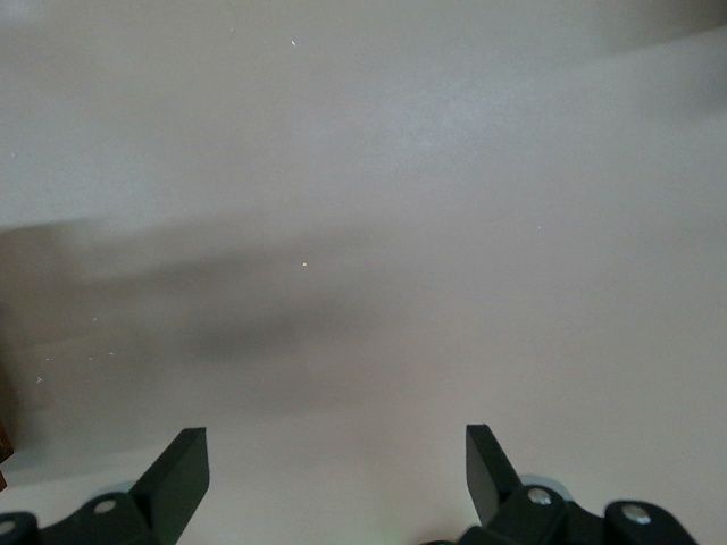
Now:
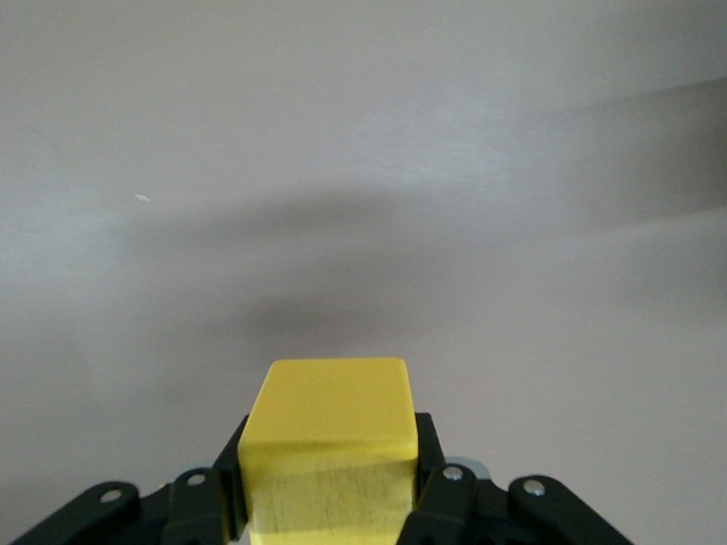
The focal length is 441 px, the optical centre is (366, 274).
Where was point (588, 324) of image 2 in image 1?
[609, 124]
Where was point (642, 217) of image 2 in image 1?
[648, 40]
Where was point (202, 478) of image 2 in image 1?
on the gripper
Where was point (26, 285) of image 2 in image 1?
[206, 110]
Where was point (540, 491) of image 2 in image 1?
on the gripper
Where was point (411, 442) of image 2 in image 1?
moved
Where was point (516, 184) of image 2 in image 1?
[558, 19]
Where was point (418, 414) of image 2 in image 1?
on the gripper
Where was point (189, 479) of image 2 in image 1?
on the gripper
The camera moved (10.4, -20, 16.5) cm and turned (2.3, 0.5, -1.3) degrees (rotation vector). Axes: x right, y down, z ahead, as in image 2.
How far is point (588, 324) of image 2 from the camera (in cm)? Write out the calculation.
Match in image 1: (609, 124)
Lens distortion: small
Corrected for the turn = (609, 124) rotated by (-2.3, -0.5, 1.3) degrees = (604, 150)
Disparity in y = 150 - 324 = -174 px
Pixels from centre = 150 - 274 = -124 px
Depth = (focal length * move down - pixels from centre * move ahead) / disparity = (441 * (-20) - (-124) * 16.5) / (-174) = (-8820 - (-2046)) / (-174) = -6774 / (-174) = 38.9 cm
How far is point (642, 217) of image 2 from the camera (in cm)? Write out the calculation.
Match in image 1: (648, 40)
Lens distortion: small
Corrected for the turn = (648, 40) rotated by (-2.3, -0.5, 1.3) degrees = (642, 70)
Disparity in y = 70 - 217 = -147 px
Pixels from centre = 70 - 274 = -204 px
Depth = (focal length * move down - pixels from centre * move ahead) / disparity = (441 * (-20) - (-204) * 16.5) / (-147) = (-8820 - (-3366)) / (-147) = -5454 / (-147) = 37.1 cm
